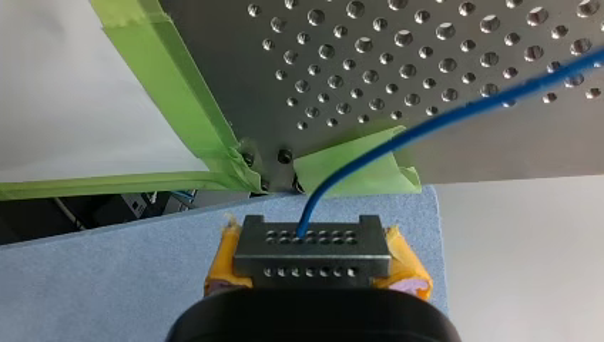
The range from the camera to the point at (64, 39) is 25.5cm.
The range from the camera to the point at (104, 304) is 42.6cm.
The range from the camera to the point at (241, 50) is 23.9cm.
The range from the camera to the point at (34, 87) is 29.7cm.
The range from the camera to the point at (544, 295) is 65.7cm.
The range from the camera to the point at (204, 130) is 29.8cm.
